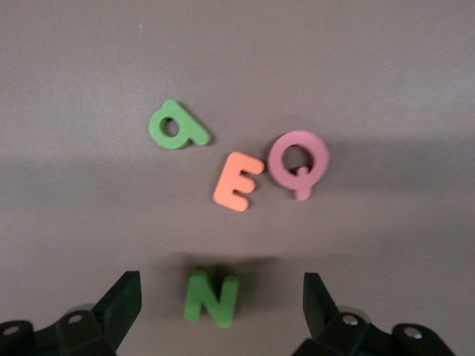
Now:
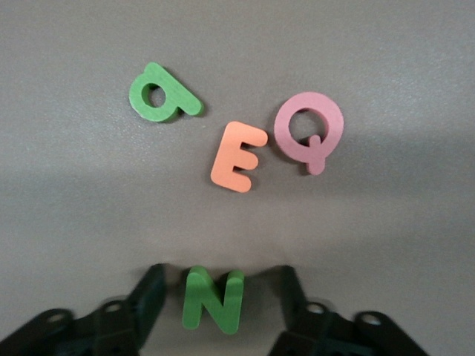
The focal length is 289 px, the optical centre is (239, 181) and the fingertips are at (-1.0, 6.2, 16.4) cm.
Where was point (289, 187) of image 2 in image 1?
[280, 207]
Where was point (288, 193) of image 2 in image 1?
[279, 212]
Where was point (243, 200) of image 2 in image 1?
[240, 217]
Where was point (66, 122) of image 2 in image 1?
[95, 142]
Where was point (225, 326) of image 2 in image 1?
[221, 322]
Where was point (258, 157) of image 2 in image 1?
[255, 182]
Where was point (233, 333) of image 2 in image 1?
[227, 326]
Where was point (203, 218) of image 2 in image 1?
[206, 229]
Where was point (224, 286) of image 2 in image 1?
[221, 288]
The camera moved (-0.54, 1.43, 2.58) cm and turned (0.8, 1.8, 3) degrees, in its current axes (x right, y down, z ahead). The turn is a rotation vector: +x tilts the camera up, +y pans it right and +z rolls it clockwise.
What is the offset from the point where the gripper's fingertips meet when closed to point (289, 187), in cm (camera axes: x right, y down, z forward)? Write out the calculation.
Same point in image 1: (280, 207)
Lens distortion: small
With the camera's turn undone = (280, 207) rotated by (-0.8, -1.8, -3) degrees = (272, 209)
Shift in y = 209 - 187 = 22 px
Pixels from centre = 209 - 181 = 28 px
Depth = (focal length × move down - pixels from centre × move ahead) / shift = (289 × 1.43 - 28 × 2.58) / 22 = (413.27 - 72.24) / 22 = 341.03 / 22 = 15.5 cm
Right of the camera = (x - centre x) × depth / focal length = (289 - 239) × 15.5 / 289 = 2.7 cm
Down from the camera = (y - centre y) × depth / focal length = (187 - 181) × 15.5 / 289 = 0.3 cm
From the fingertips = (right, down, depth) - fingertips = (2.7, 0.3, 15.5) - (-1.0, 6.2, 16.4) = (3.7, -5.9, -0.9) cm
Between the fingers? no
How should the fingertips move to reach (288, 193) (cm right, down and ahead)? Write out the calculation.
Same point in image 1: (279, 212)
Lens distortion: small
With the camera's turn undone = (279, 212) rotated by (-0.8, -1.8, -3) degrees = (272, 214)
Shift in y = 214 - 193 = 21 px
Pixels from centre = 214 - 181 = 33 px
Depth = (focal length × move down - pixels from centre × move ahead) / shift = (289 × 1.43 - 33 × 2.58) / 21 = (413.27 - 85.14) / 21 = 328.13 / 21 = 15.6 cm
Right of the camera = (x - centre x) × depth / focal length = (288 - 239) × 15.6 / 289 = 2.6 cm
Down from the camera = (y - centre y) × depth / focal length = (193 - 181) × 15.6 / 289 = 0.6 cm
From the fingertips = (right, down, depth) - fingertips = (2.6, 0.6, 15.6) - (-1.0, 6.2, 16.4) = (3.6, -5.6, -0.8) cm
Between the fingers? no
